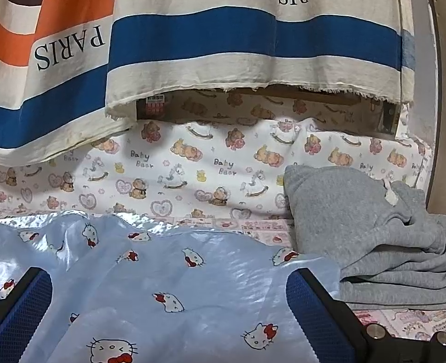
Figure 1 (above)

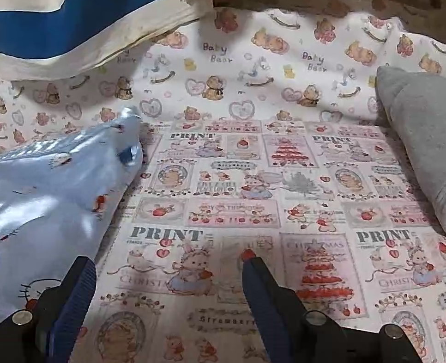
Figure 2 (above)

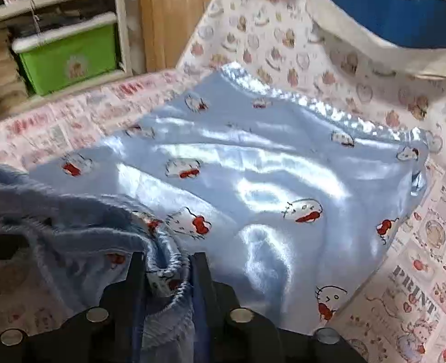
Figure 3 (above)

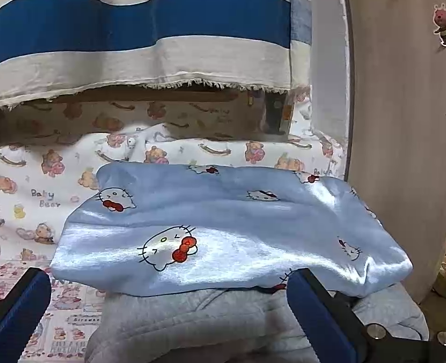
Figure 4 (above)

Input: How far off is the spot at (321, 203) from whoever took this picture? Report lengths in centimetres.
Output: Approx. 27.2 cm
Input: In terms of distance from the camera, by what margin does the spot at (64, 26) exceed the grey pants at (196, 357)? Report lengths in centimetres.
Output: Approx. 7.8 cm
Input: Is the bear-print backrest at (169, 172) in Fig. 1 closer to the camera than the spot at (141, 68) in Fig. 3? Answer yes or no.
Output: Yes
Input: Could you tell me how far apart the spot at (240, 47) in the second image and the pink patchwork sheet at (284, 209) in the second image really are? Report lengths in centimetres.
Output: Approx. 22.0 cm
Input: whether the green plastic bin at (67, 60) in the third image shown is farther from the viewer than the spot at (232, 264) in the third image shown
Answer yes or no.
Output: Yes
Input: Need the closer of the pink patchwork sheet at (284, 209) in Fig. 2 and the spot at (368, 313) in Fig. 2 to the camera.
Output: The spot at (368, 313) in Fig. 2
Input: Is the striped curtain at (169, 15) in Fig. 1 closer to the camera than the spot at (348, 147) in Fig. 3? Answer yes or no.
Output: No
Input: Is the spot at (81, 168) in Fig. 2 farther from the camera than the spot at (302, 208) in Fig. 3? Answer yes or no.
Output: Yes
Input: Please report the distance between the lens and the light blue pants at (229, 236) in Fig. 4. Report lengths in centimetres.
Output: Approx. 16.4 cm
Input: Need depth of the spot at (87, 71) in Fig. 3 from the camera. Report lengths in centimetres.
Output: Approx. 106.4 cm
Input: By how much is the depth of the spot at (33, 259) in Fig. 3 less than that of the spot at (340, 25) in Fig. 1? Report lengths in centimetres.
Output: 18.1 cm
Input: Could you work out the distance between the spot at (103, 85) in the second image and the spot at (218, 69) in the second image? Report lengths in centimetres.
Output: Approx. 16.9 cm
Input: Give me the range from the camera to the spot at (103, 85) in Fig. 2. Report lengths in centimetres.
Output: Approx. 37.3 cm
